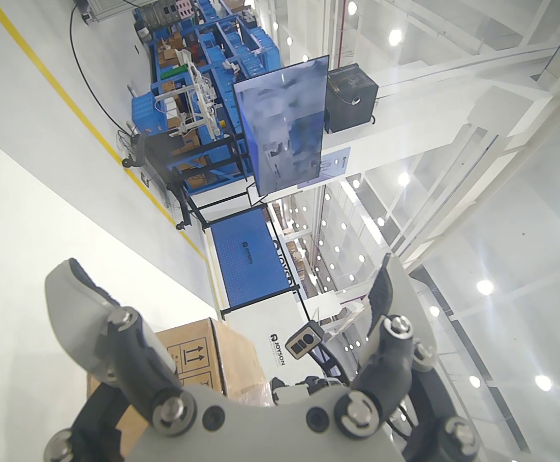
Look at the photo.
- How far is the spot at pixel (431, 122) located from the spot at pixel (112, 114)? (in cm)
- 403.7 centimeters
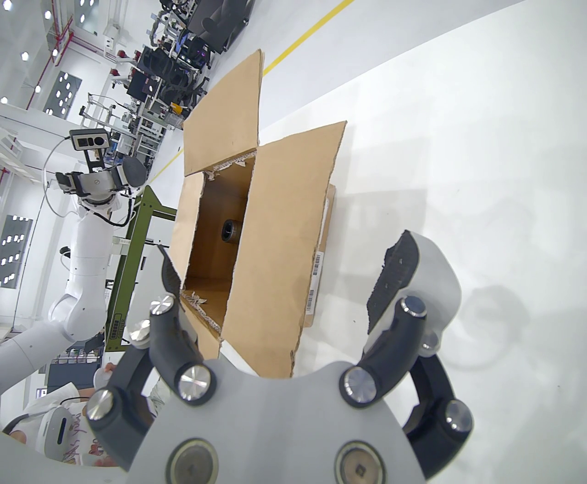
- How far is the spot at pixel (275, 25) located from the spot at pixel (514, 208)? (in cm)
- 301.1 centimeters
